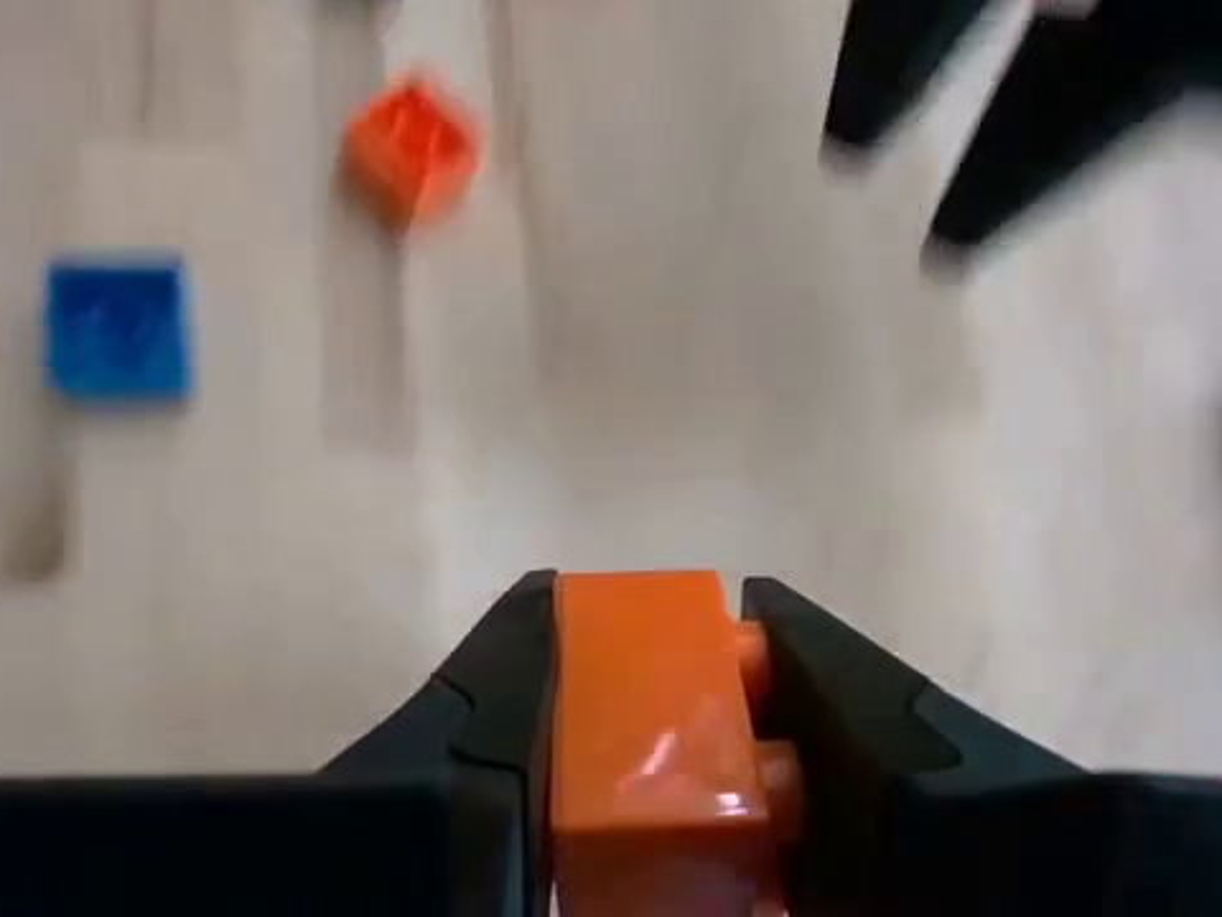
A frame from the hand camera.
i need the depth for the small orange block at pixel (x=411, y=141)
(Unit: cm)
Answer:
25.4cm
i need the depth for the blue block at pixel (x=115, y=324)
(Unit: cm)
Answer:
21.3cm
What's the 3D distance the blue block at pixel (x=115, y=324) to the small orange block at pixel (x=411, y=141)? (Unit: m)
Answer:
0.102m
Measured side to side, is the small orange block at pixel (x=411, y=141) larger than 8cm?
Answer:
No
